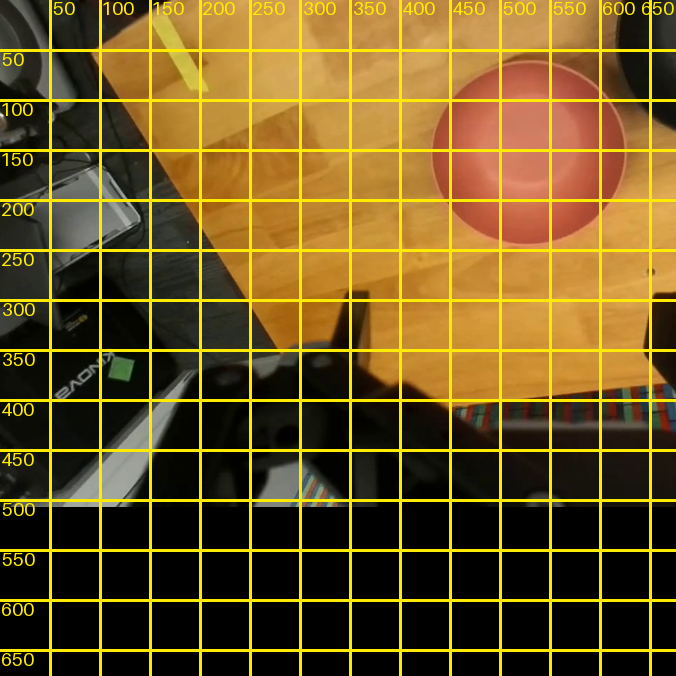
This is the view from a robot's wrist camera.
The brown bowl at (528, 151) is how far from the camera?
522 millimeters

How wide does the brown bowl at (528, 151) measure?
172 millimeters

